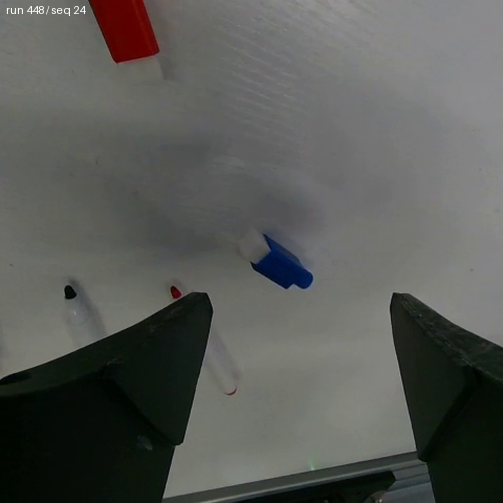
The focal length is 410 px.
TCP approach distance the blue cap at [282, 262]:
2.6 centimetres
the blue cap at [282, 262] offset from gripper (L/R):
left: 0.7 centimetres
